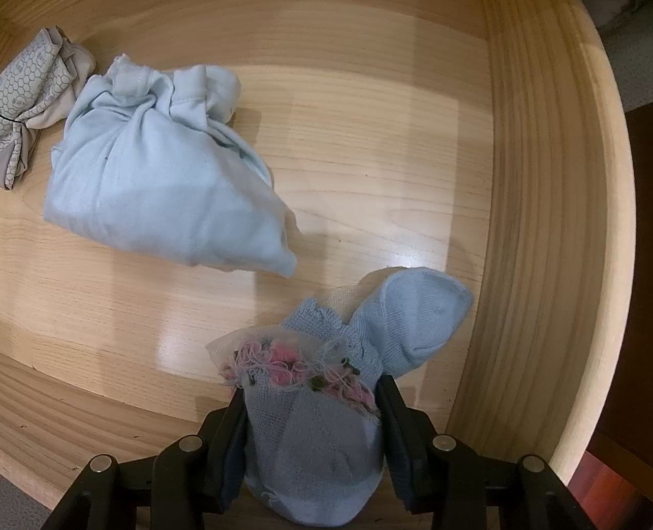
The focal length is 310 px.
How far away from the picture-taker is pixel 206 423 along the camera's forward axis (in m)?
0.07

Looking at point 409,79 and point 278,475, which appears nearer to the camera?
point 278,475

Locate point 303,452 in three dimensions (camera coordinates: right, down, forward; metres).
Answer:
(-0.006, 0.049, 0.072)

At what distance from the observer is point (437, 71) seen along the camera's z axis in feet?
0.39

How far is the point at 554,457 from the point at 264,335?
100 mm

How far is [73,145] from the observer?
0.08 meters

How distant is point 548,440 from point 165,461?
10.7 centimetres

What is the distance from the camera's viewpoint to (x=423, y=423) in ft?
0.24

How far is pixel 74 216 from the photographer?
0.08 metres

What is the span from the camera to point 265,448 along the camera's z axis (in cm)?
7.2

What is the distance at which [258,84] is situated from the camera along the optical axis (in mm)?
120

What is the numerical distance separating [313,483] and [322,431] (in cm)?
1.6

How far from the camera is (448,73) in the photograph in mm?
120

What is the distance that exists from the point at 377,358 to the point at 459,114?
112mm

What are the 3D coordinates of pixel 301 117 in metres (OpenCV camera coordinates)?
(-0.010, -0.063, 0.122)

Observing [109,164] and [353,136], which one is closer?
[109,164]

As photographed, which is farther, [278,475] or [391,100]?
[391,100]

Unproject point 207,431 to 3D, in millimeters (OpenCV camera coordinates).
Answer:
(-32, 44, 71)

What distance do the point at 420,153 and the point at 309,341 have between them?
90 millimetres

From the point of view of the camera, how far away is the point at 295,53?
0.12 metres

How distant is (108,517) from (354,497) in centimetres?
6.6
